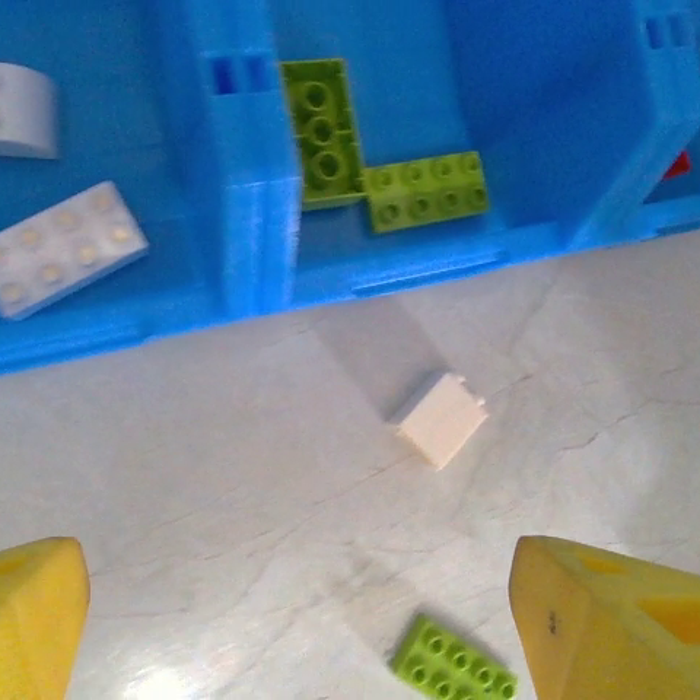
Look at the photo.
Should the gripper translate right or left in the image frame to decrease separation from the small lime green studded plate at <454, 662>?

right

Judging by the photo, is the small cream brick at <439, 420> left of the gripper fingertips or right of them?

right

Image-space vertical direction needed to move the small cream brick at <439, 420> onto the small lime green studded plate at <454, 662>: up or down?

down

